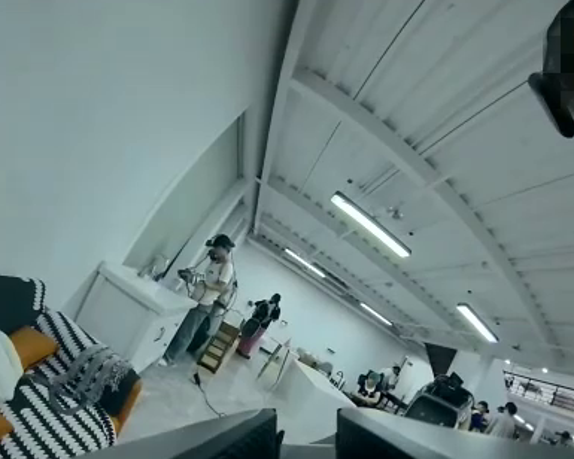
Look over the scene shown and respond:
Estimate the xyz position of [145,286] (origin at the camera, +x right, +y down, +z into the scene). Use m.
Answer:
(-0.948, 0.334, 1.341)

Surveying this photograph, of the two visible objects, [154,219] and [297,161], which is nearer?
[154,219]

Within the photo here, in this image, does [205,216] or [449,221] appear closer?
[449,221]

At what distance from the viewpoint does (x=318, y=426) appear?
206.1cm

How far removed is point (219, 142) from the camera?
2195 mm

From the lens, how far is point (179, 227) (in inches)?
95.34

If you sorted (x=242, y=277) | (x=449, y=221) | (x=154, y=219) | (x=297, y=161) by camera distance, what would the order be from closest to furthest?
(x=154, y=219), (x=449, y=221), (x=297, y=161), (x=242, y=277)

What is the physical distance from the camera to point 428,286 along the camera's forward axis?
10.566 feet

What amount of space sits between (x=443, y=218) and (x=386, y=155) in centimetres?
97.2

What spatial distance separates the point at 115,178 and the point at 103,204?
0.146m

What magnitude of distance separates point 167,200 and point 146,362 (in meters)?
1.334

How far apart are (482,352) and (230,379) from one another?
170.72 inches

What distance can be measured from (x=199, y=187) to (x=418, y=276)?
3.311 metres

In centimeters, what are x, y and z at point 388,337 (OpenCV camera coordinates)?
(222.0, 225.0, 419.1)

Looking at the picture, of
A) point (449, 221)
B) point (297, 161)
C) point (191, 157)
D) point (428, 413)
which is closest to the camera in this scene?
point (428, 413)

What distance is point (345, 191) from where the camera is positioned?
284.5 centimetres

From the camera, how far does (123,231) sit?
1.257 m

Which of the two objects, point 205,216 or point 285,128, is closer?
point 285,128

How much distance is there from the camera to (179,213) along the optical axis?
224.9 cm

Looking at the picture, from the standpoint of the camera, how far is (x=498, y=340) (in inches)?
91.06

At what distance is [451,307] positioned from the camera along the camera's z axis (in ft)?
10.472

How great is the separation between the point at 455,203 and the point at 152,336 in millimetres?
2571

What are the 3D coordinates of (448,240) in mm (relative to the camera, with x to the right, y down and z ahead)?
(1818, 37, 2258)
